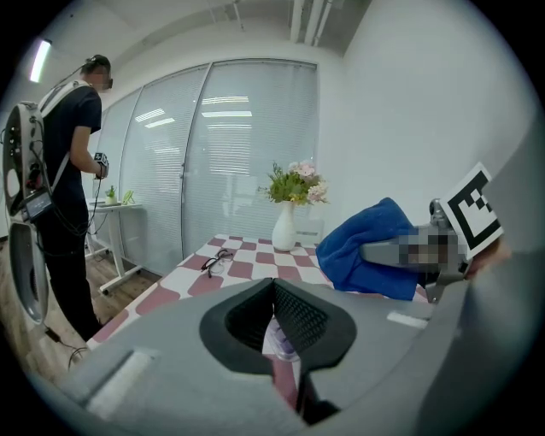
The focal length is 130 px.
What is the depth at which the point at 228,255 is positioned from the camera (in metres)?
0.41

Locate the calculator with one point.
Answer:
(282, 339)

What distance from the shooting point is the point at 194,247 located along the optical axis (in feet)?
3.55

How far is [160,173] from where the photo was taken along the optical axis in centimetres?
96.9

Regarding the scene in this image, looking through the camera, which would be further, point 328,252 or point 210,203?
point 210,203

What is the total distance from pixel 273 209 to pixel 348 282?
86.5cm

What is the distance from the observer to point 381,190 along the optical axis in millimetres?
591

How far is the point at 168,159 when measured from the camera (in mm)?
949

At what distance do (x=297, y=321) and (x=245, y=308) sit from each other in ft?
0.12

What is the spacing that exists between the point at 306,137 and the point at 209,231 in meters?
1.13

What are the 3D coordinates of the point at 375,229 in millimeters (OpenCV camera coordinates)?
(133, 15, 141)

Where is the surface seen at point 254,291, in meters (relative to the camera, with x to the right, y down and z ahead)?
(-0.013, 0.052, 0.083)

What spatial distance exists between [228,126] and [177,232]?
1047 millimetres

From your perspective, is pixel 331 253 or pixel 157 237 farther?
pixel 157 237

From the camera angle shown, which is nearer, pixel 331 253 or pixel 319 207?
pixel 331 253

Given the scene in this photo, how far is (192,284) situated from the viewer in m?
0.24

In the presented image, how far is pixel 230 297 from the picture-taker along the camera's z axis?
0.238 feet

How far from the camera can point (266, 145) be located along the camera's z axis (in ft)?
3.07

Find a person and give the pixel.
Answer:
(67, 170)
